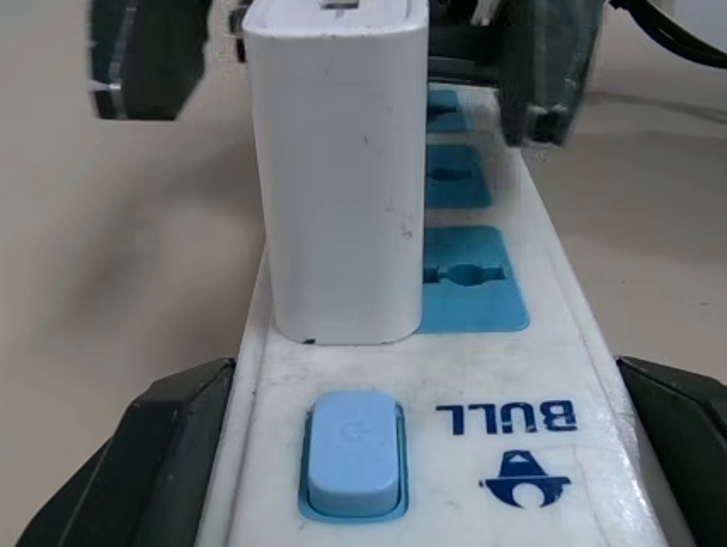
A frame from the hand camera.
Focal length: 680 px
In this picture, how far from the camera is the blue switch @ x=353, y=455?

0.075 metres

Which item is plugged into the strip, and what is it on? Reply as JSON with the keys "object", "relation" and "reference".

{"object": "white charger", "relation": "on", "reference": "power strip"}

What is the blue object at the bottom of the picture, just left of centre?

A power switch

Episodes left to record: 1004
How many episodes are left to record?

1004 episodes

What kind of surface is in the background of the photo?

A plain, pale beige-grey surface

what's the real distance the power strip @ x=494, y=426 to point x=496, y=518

0.014 metres

